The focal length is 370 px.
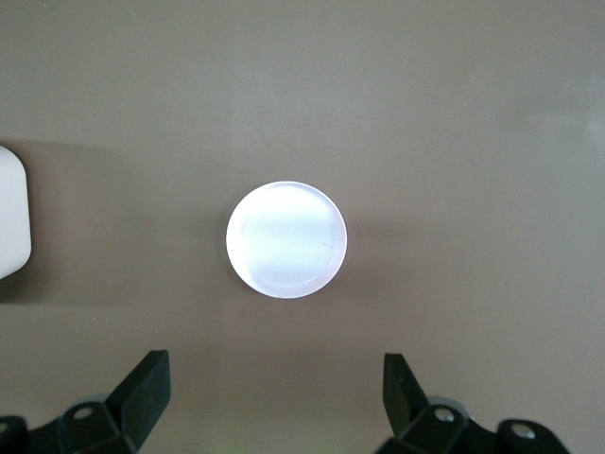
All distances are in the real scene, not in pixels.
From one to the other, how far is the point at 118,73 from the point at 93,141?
0.352 feet

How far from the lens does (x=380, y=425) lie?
0.650m

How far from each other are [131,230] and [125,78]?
22.6 centimetres

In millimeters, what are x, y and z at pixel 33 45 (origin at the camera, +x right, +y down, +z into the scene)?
(-387, -261, 517)

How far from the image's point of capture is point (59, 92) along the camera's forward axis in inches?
20.85

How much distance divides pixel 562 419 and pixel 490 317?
0.830ft

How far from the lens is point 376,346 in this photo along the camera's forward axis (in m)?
0.621

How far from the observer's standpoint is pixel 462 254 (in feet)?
1.950

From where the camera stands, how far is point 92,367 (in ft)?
2.016

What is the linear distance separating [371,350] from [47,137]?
611 mm

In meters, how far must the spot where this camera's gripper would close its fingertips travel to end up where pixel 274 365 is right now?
0.492

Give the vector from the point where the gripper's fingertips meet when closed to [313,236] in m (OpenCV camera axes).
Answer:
(0.024, -0.047, 0.414)

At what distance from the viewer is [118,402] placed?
11.4 cm

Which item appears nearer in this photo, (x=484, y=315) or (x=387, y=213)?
(x=387, y=213)

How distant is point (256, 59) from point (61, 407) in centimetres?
66.3

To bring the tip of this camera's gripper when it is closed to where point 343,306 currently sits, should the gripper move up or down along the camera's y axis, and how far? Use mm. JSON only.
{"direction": "down", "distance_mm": 69}

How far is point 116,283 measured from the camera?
23.13 inches

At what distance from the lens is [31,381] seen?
616 millimetres

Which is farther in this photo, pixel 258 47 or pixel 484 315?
pixel 484 315

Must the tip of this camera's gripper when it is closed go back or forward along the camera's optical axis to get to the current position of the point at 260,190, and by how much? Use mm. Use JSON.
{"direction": "forward", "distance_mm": 390}

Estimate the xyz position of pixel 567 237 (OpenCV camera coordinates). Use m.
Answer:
(0.431, 0.015, 0.594)

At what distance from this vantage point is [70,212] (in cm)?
56.4

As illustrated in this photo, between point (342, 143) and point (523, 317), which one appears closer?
point (342, 143)

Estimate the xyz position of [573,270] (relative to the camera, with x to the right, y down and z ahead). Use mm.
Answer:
(448, 70, 605)

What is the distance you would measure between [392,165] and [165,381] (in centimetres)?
48.4
